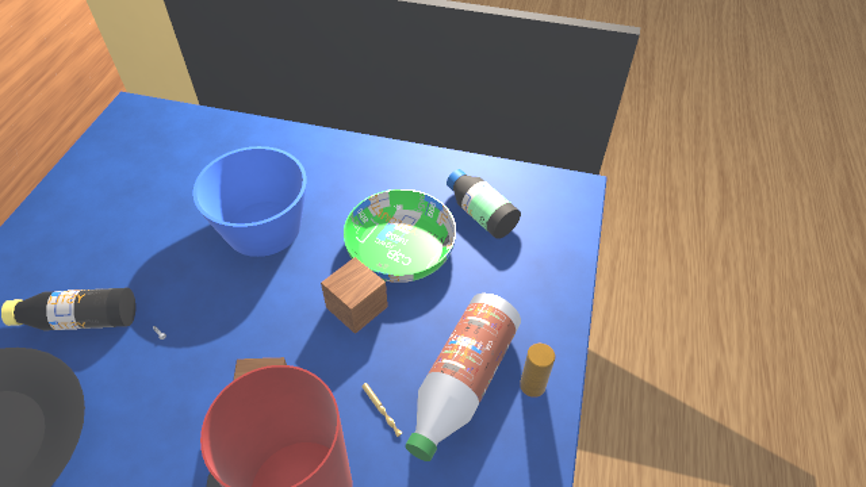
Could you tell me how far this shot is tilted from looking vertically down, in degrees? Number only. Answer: 39
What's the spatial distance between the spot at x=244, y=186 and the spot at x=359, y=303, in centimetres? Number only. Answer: 26.9
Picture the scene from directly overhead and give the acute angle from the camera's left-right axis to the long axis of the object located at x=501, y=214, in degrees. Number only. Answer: 51
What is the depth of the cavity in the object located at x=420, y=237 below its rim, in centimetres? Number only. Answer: 3.3
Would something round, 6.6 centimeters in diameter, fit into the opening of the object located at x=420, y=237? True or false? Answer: true
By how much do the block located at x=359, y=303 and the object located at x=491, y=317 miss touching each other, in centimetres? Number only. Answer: 9.5
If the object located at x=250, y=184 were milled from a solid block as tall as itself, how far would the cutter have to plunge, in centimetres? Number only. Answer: 8.2
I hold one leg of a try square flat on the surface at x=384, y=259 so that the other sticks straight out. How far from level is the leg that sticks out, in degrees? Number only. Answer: 90
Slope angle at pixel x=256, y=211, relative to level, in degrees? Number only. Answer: 1
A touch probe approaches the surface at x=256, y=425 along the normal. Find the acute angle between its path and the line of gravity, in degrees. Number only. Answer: 89
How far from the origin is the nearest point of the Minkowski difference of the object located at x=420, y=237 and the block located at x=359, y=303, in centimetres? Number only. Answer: 0.6
